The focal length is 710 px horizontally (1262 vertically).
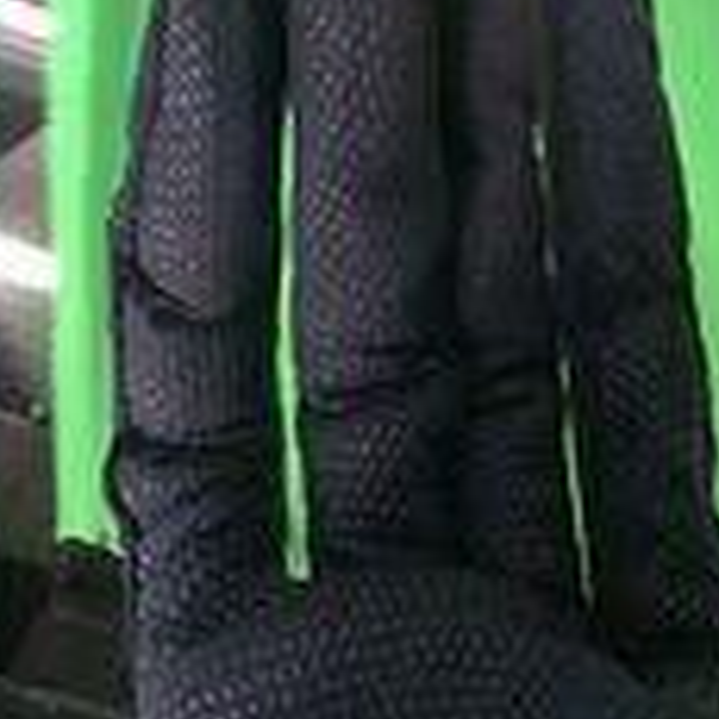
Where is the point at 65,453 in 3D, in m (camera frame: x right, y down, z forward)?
(-0.517, 0.089, 1.368)

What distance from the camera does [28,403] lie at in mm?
3061

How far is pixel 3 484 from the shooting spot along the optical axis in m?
2.806

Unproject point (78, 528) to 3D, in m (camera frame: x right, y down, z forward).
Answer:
(-0.501, 0.166, 1.392)

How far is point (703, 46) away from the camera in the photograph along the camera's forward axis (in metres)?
1.043

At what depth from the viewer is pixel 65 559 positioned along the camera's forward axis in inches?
102.35

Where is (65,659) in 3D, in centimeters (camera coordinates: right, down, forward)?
(-87.5, 50.2, 235.7)

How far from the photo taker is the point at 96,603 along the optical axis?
245.7 centimetres

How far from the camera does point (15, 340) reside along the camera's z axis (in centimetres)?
305.3

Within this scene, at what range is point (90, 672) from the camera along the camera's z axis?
7.607 feet

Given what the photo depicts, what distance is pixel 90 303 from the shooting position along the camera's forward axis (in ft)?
4.262

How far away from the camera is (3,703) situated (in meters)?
2.305
